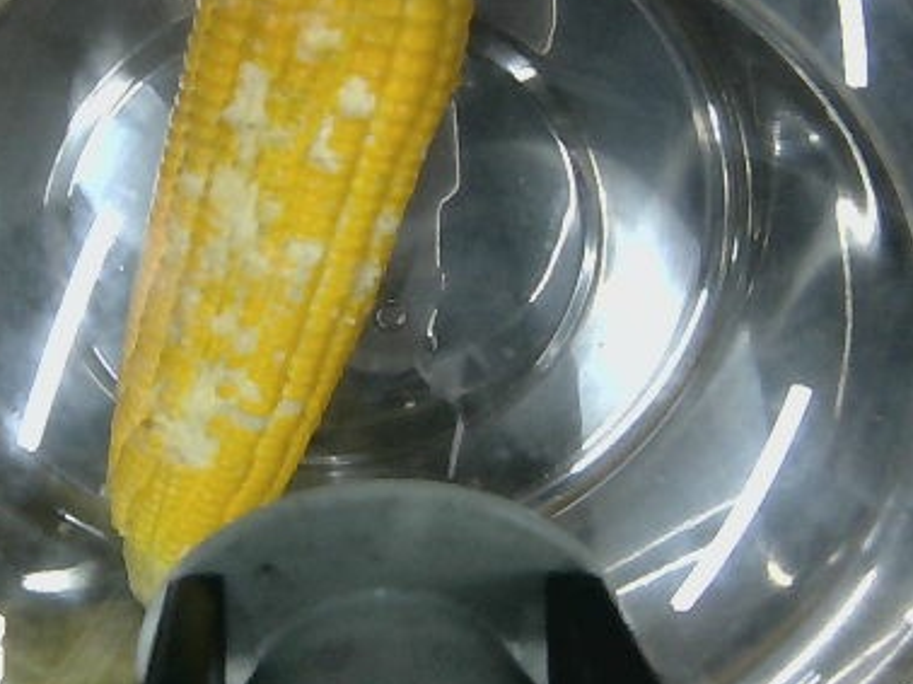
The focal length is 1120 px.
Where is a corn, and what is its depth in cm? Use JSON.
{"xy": [332, 15], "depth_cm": 18.9}
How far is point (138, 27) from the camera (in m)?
0.251
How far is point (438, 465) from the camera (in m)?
0.300
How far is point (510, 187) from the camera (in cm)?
27.4
